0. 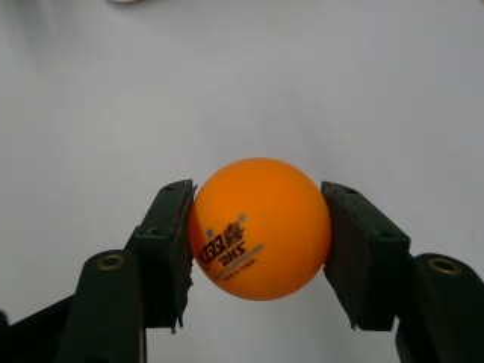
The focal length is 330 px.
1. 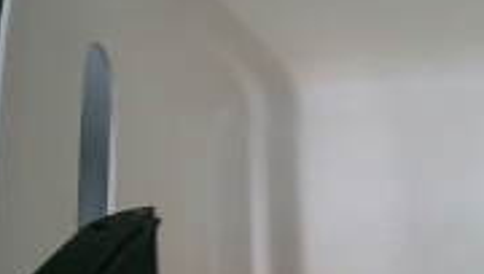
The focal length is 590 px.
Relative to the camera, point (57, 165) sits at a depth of 0.152 meters.
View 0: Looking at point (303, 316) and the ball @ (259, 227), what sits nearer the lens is the ball @ (259, 227).
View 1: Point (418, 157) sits 0.275 meters from the camera.
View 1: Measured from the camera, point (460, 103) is 0.282 meters away.
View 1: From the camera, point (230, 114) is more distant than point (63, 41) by 0.117 meters.
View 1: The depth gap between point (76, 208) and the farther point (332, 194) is 0.115 meters.
